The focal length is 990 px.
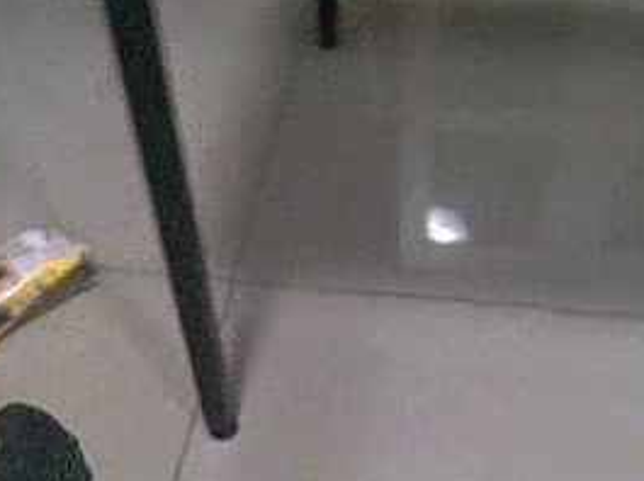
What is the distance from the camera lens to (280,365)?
0.92 meters

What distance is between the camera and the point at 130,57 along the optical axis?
0.58m

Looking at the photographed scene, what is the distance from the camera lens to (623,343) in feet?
3.02

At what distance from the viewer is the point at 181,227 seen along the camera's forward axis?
0.69 metres

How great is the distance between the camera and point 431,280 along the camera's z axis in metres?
0.98

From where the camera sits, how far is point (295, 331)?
0.95m

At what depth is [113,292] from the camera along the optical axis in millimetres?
999

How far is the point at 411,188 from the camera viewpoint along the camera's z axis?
3.492 feet

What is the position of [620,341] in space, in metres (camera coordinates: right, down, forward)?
(0.281, 0.095, 0.921)

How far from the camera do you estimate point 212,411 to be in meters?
0.84

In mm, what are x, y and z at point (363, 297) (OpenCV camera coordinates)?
(40, 57, 970)

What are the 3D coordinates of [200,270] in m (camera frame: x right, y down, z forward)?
(-0.089, 0.023, 0.724)
